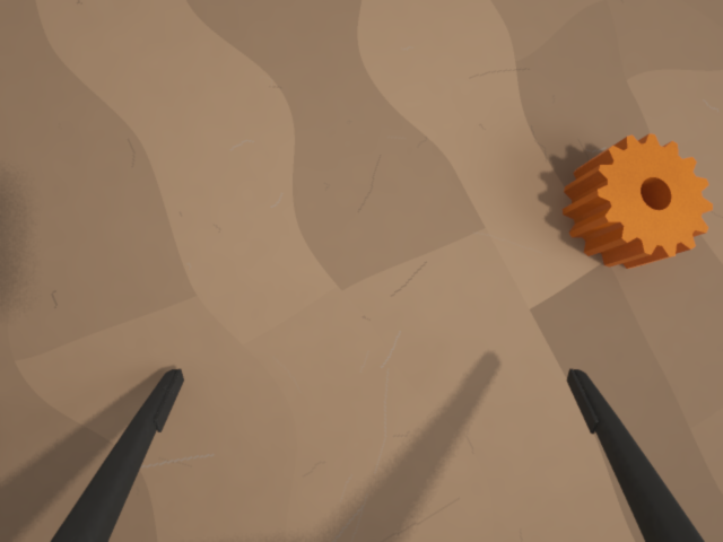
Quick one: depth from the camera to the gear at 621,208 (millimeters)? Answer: about 150 mm
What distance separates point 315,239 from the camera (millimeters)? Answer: about 151 mm
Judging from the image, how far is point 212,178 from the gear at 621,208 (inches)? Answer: about 4.8 in
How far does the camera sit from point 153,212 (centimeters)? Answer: about 14.4 cm
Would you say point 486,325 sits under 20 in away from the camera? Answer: yes
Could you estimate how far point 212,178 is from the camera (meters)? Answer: about 0.149 m
